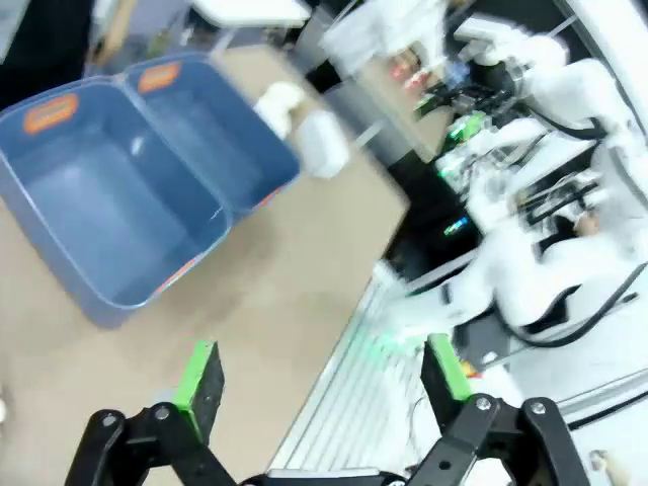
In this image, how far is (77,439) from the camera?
27.6cm

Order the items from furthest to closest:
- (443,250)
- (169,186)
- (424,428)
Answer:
(443,250) > (424,428) > (169,186)

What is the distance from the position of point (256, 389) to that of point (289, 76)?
0.801 m

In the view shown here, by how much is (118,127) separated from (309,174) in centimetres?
40.3

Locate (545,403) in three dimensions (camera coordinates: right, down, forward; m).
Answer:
(0.066, 0.046, 0.089)

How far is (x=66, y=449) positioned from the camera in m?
0.262

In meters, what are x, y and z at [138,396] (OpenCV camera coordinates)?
(-0.204, 0.163, 0.346)

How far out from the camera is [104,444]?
0.245ft

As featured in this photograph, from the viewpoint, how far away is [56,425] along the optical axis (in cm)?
26.7

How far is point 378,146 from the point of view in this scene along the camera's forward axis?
222.2 cm

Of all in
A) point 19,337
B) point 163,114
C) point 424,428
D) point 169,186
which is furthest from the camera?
point 424,428

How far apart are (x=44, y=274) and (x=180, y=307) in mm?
178

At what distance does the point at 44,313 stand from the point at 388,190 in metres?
0.834

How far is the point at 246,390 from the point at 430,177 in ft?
5.331

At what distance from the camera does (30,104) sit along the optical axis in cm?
30.4

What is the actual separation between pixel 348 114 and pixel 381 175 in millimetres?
1643

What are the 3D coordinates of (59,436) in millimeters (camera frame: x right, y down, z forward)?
(-265, 189, 263)

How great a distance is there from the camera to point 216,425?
1.275ft

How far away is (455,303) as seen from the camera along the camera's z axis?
0.796m

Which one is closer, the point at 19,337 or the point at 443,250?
the point at 19,337

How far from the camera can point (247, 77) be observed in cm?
77.0

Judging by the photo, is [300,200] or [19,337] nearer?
[19,337]
